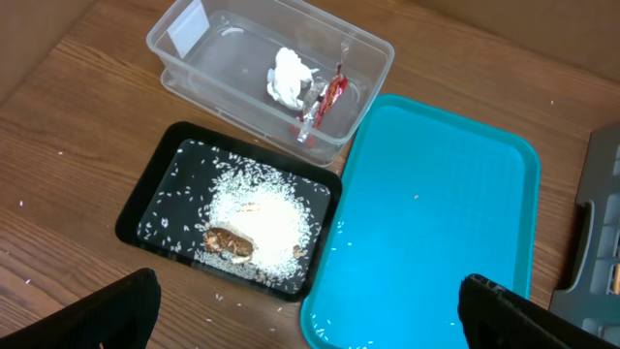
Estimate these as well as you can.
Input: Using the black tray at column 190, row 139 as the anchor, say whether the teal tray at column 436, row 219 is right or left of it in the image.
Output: right
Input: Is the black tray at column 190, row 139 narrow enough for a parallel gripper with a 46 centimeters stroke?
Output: yes
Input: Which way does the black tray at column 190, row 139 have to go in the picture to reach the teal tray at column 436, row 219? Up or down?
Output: down
